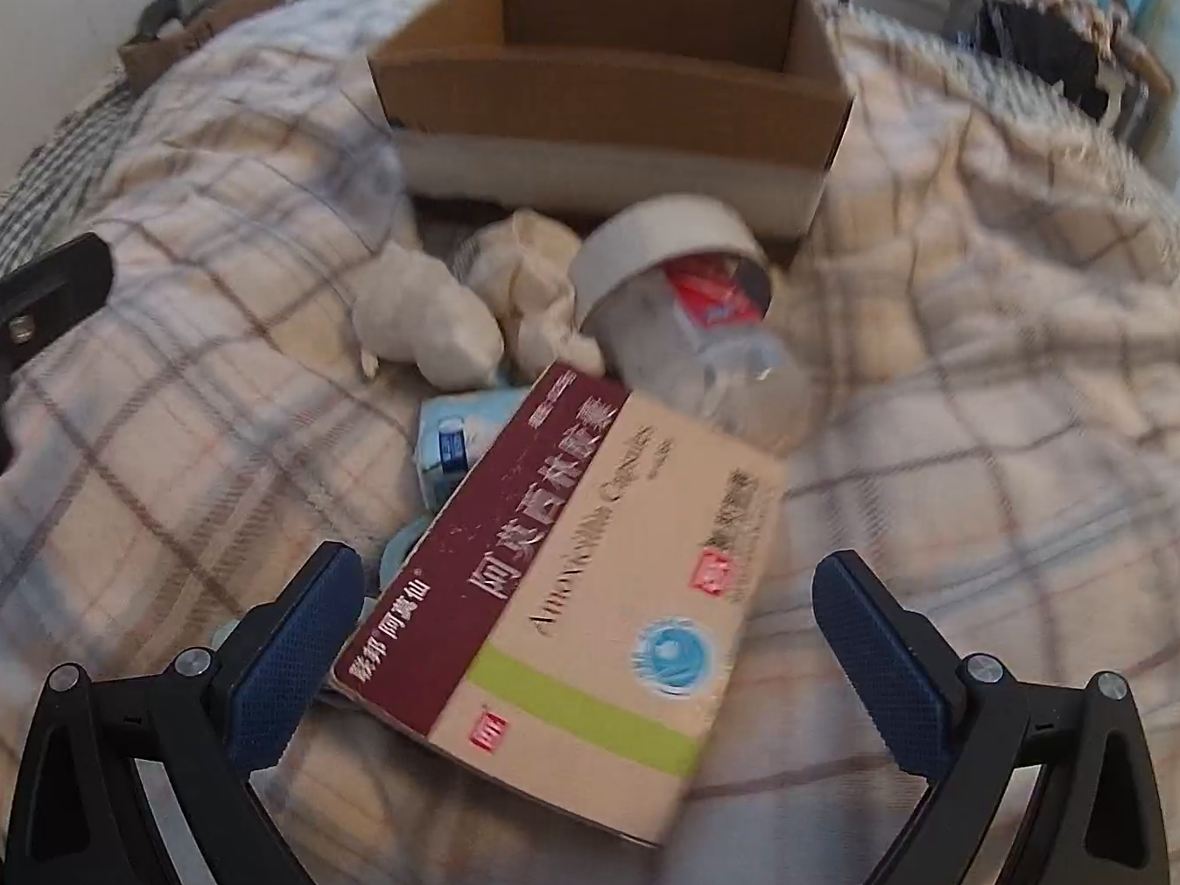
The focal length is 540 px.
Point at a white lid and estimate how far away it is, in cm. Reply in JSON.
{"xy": [647, 234], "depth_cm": 19.2}
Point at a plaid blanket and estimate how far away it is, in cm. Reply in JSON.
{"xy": [1041, 443], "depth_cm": 13.9}
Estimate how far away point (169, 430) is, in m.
0.131
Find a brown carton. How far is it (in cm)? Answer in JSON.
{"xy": [565, 87], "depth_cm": 20.3}
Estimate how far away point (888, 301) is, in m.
0.228
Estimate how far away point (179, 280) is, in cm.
17.0
